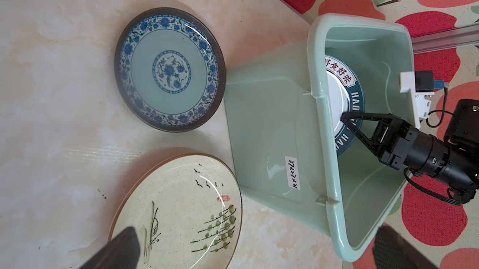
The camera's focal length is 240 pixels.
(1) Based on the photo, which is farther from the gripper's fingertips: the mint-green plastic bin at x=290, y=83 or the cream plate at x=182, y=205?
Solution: cream plate
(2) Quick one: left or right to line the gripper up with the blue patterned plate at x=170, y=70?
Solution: left
